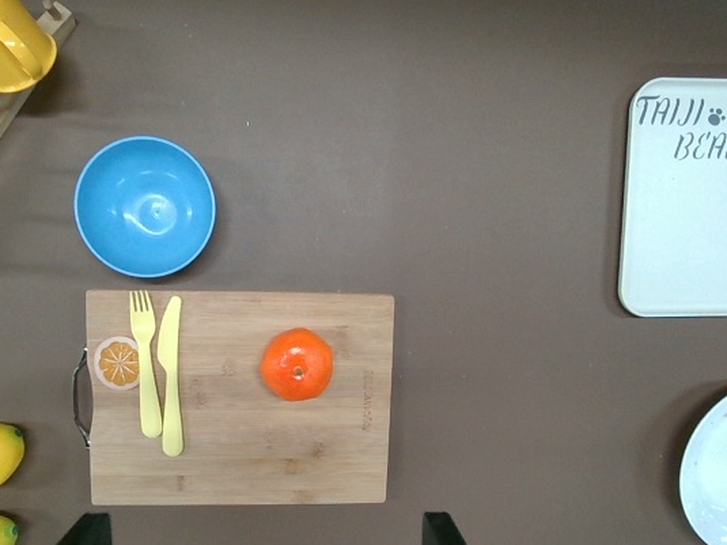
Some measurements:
> Suppose the lens faces south horizontally: is the round white shallow plate seen at (707,465) more to the east or west of the image centre?
west
> Which border of the frame, right or left, lies furthest from the round white shallow plate seen at (707,465)?
left
